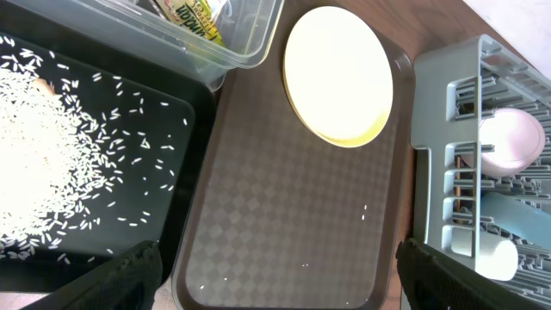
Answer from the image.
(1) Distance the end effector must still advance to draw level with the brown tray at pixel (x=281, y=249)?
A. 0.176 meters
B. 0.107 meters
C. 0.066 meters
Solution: A
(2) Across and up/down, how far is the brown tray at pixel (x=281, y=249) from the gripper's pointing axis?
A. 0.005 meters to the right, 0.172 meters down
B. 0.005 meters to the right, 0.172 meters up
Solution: A
